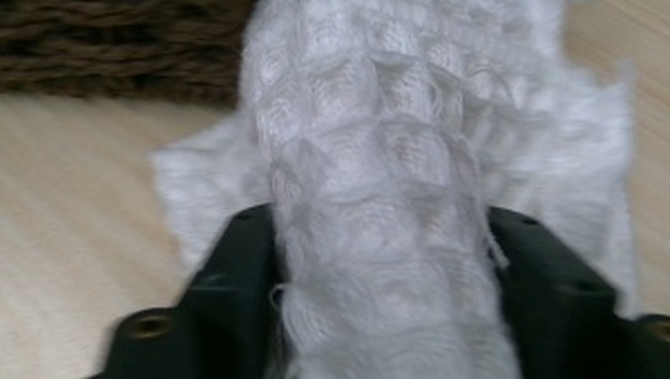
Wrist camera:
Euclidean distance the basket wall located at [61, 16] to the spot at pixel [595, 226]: 12 centimeters
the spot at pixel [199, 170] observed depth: 10 centimeters
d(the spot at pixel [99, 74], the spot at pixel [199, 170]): 4 centimeters
